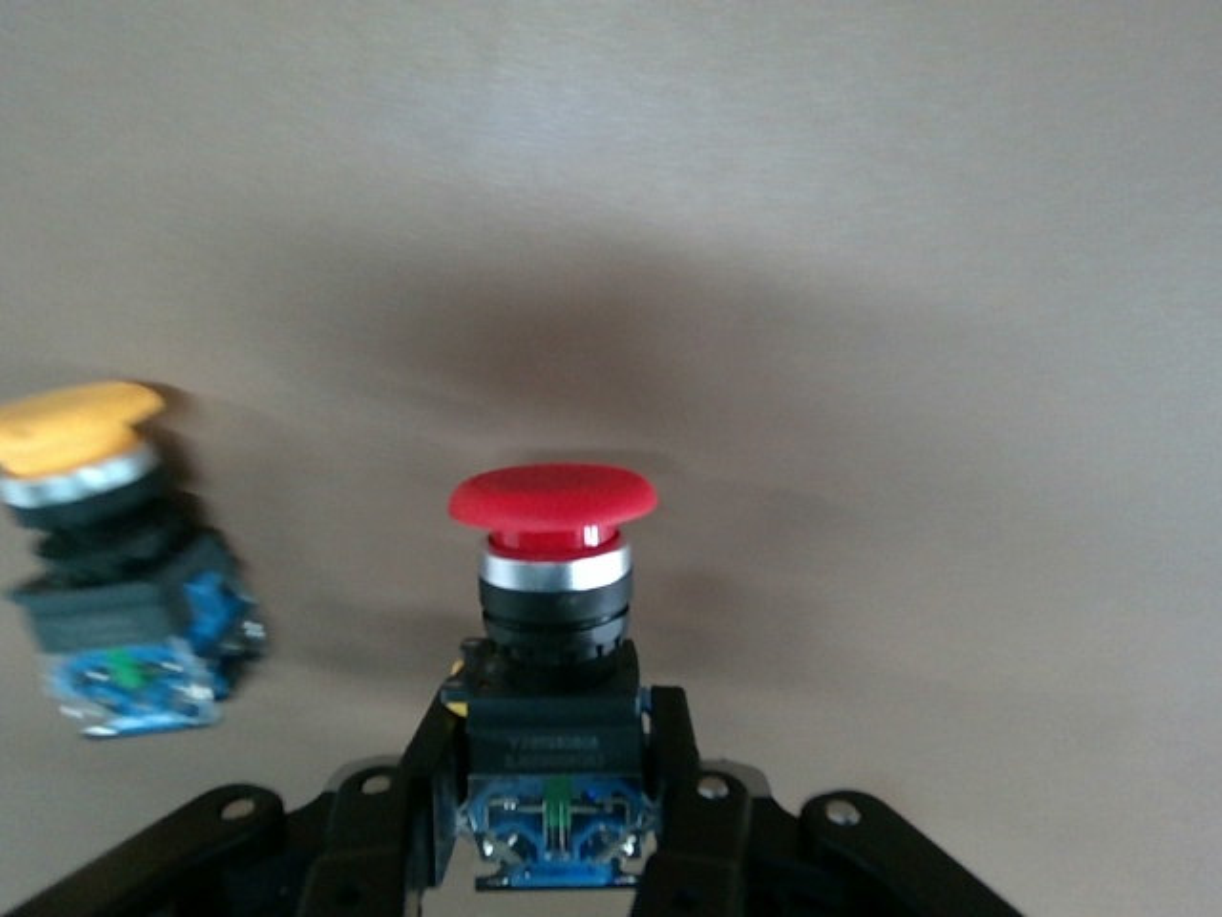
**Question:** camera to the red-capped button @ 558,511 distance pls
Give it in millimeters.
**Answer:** Roughly 130mm from the viewpoint.

